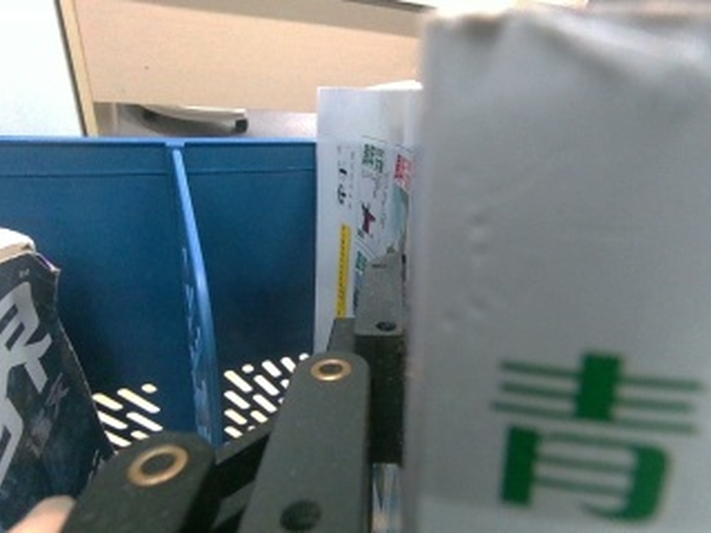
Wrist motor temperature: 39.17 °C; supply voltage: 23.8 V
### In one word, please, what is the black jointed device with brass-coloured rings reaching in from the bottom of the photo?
Gripper

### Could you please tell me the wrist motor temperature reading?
The wrist motor temperature is 39.17 °C.

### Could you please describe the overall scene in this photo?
A dark gripper with brass-coloured rings at its joints reaches into a blue plastic container with a divider and slotted openings. A white package with a large green character fills the right side, with another printed white item just behind the gripper. At the left edge there is a dark package with pale lettering, and a pale tan panel is visible in the background.

### Of the point located at (616, 223) and the blue rack located at (94, 243), which is a longer way from the camera?
the blue rack

### Tell me how far it is between the point located at (616, 223) and the blue rack located at (94, 243). [cm]
19.0 centimetres

